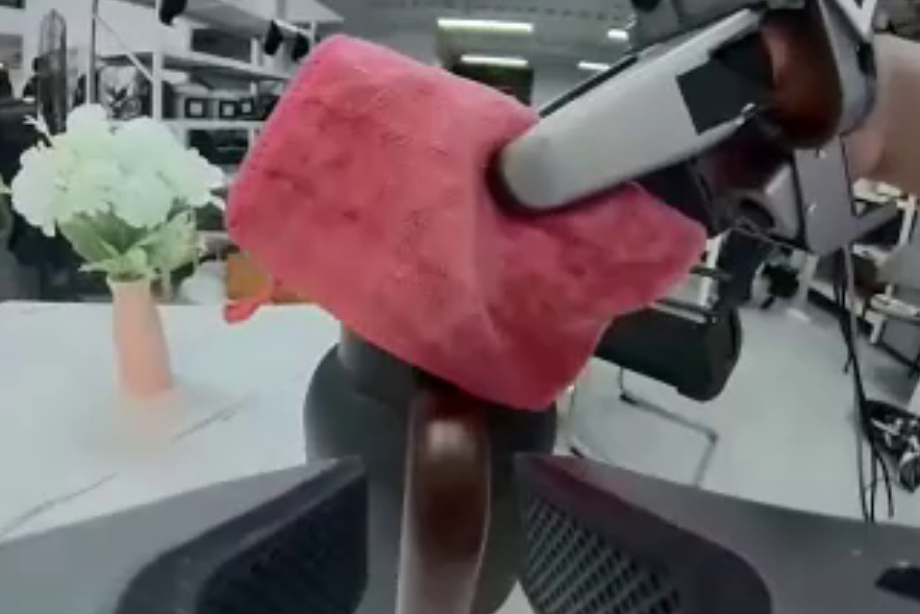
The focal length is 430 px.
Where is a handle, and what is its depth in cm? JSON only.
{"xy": [451, 442], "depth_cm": 12.6}
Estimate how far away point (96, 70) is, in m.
2.141
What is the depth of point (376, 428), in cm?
17.4
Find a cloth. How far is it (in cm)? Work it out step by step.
Position in the image: (361, 203)
Edge pixels: (277, 110), (603, 327)
Apparent span = sqrt((603 - 277)^2 + (327 - 110)^2) = 392 px
Actual span: about 12.7 cm
Depth = focal length * actual span / apparent span = 430 * 12.7 / 392 = 13.9 cm
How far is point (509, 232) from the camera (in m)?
0.135
